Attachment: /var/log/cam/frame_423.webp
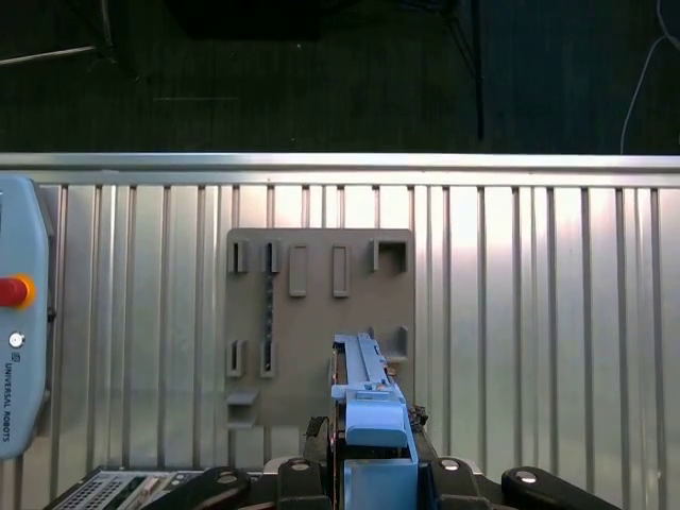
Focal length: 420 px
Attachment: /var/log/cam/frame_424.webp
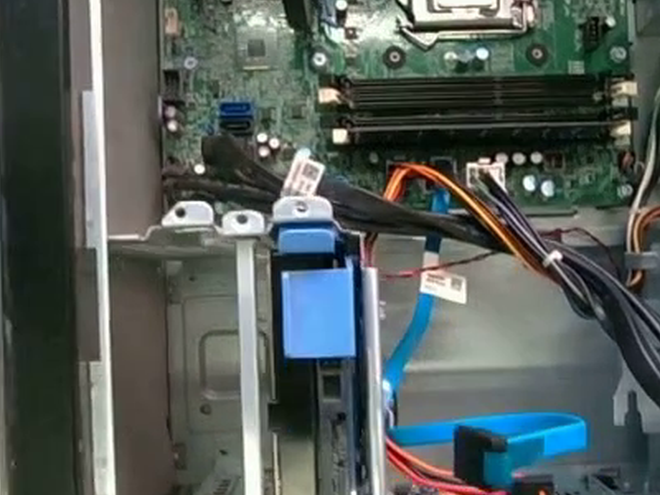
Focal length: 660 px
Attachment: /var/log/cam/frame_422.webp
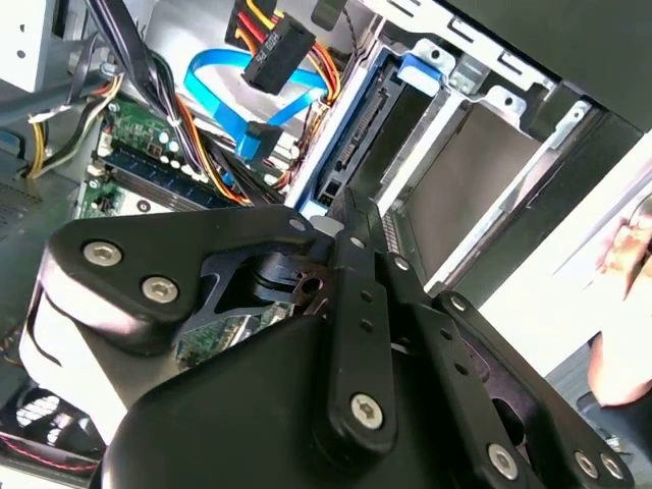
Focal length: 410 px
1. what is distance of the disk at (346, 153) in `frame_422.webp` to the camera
Its depth is about 18.3 centimeters.
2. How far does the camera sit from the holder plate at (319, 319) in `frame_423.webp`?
That's 45.8 centimeters.
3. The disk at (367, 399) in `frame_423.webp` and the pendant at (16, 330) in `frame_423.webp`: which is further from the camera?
the pendant
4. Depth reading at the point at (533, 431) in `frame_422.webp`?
Looks like 9.3 centimeters.
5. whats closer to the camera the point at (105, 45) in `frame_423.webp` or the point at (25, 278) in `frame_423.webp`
Looks like the point at (25, 278) in `frame_423.webp`.
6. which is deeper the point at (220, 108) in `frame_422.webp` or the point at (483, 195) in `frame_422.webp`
The point at (483, 195) in `frame_422.webp`, I'd say.
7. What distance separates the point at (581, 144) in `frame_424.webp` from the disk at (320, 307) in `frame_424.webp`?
Approximately 21.1 centimeters.
